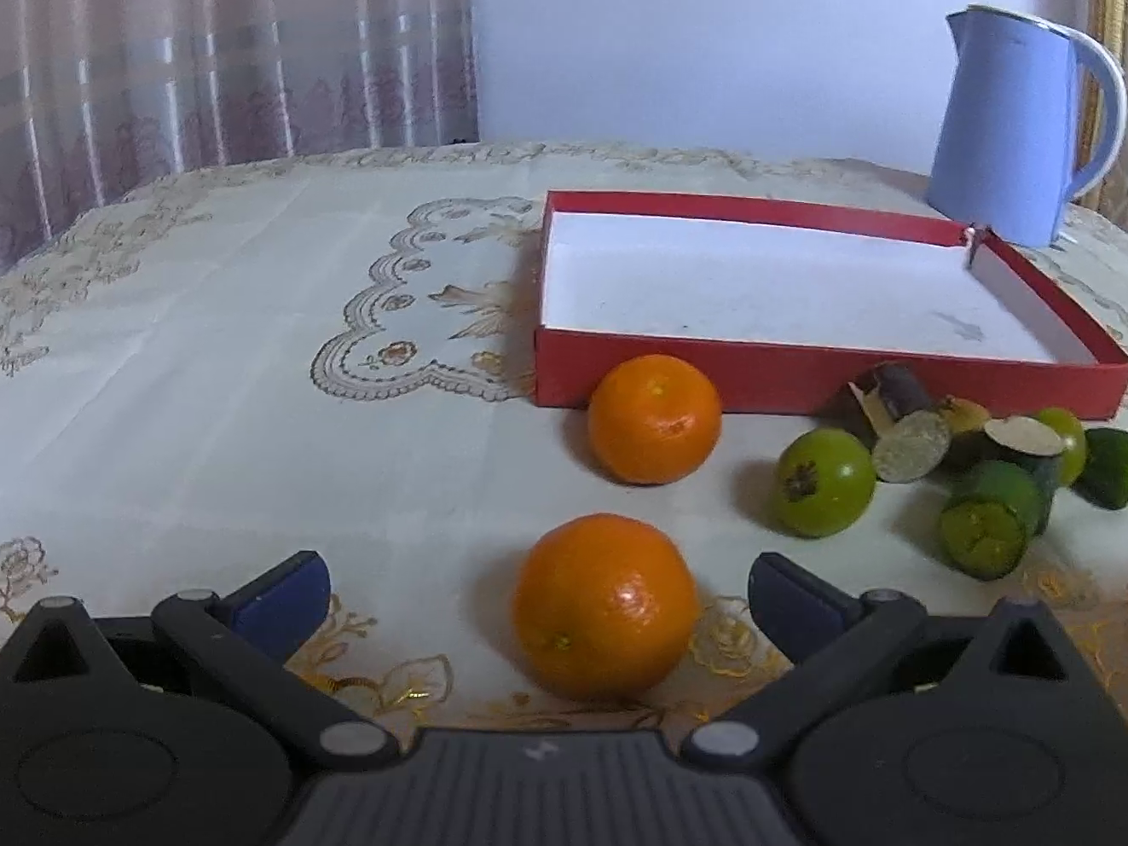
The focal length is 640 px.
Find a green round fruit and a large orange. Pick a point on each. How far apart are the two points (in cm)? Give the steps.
Green round fruit: pixel (825, 475), depth: about 17.7 cm
Large orange: pixel (603, 606), depth: about 12.9 cm
Offset across the image: about 7.5 cm
Depth offset = 17.7 - 12.9 = 4.8 cm
Distance = sqrt(offset across the image^2 + depth offset^2) = sqrt(7.5^2 + 4.8^2) = 8.9 cm
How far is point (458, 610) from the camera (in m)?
0.168
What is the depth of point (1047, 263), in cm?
43.8
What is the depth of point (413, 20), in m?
1.122
